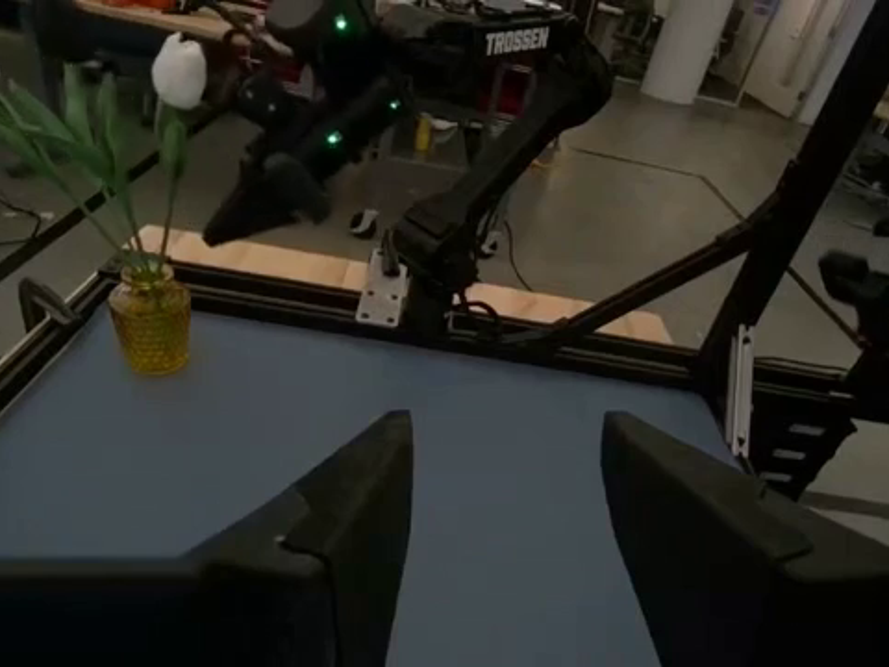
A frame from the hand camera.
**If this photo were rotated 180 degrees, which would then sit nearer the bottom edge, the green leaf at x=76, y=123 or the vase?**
The green leaf.

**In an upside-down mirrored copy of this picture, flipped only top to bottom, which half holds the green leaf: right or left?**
Left.

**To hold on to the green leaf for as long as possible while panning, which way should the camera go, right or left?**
Left.

